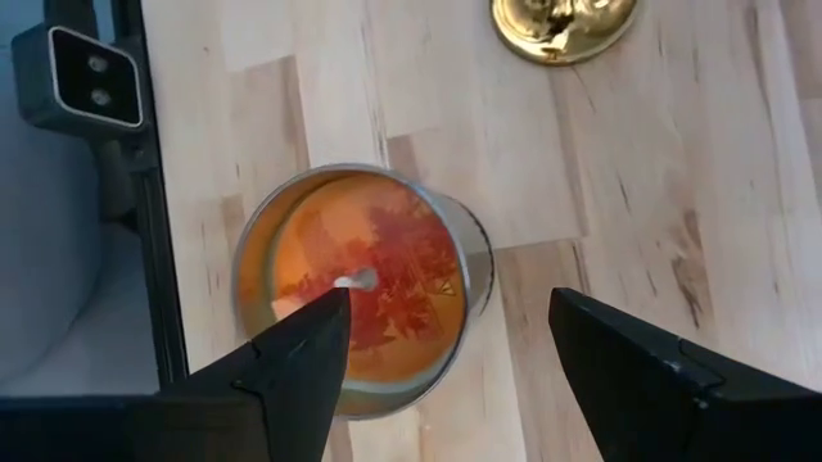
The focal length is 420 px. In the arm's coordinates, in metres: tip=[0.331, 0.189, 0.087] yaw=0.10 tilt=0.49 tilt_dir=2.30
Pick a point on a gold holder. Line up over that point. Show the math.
Gold holder: at (558, 32)
Going straight down, the gripper lands at: (465, 298)
Gap right in the picture ≈ 0.027 m
Gap up in the picture ≈ 0.110 m
Picture right, in the arm's axes = (cos(yaw), sin(yaw)) = (cos(0.10), sin(0.10)) = (0.995, 0.100)
Picture up, in the arm's axes = (-sin(yaw), cos(yaw)) = (-0.100, 0.995)
Move = gap right × picture right + gap up × picture up = 0.027 × (0.995, 0.100) + 0.110 × (-0.100, 0.995) = (0.016, 0.112) m
Goal = tip + move = (0.331, 0.189) + (0.016, 0.112) = (0.347, 0.301) m
Length of the move = √(0.016² + 0.112²) = 0.113 m
Lined up to begin with (within 0.02 m)? 0.113 ≥ 0.02, so no
